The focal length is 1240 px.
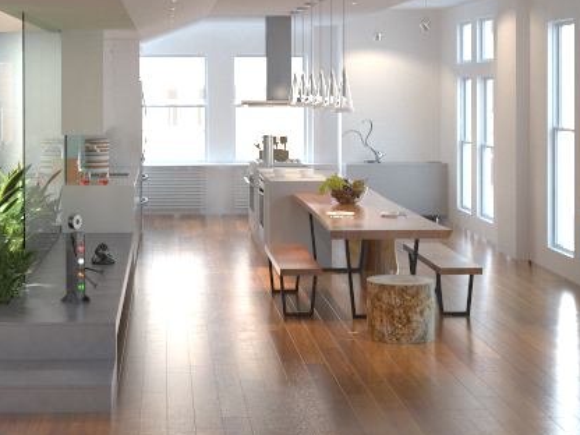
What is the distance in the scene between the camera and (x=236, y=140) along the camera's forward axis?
54.9 feet

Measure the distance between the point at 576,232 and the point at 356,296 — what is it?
2.16m

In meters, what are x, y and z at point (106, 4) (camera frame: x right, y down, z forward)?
(-1.17, -1.35, 7.74)

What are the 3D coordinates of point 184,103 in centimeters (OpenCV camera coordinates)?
(-143, -154, 1667)

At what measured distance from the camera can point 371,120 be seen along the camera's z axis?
53.3 feet

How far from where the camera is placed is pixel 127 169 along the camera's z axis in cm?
1363

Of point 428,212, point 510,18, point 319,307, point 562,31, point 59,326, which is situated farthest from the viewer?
point 428,212

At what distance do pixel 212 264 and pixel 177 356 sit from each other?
4.07m

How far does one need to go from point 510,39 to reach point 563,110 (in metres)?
1.17

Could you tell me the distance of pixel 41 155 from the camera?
9.61 metres

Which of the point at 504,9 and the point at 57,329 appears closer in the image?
the point at 57,329

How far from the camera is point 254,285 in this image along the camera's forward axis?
1091 cm

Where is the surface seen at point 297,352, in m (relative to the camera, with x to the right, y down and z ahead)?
(0.04, 0.87, 8.26)

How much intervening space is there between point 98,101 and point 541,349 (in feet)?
16.1

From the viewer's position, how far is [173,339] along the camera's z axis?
8602mm

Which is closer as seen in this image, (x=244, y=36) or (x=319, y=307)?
(x=319, y=307)

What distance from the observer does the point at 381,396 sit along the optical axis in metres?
7.14

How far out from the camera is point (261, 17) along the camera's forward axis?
14.2 metres

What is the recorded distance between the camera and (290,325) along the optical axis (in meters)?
9.14

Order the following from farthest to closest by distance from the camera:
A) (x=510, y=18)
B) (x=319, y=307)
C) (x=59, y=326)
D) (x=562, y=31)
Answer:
(x=510, y=18), (x=562, y=31), (x=319, y=307), (x=59, y=326)

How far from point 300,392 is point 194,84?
9943 millimetres

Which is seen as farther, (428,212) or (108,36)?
(428,212)

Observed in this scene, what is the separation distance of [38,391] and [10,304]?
4.09ft
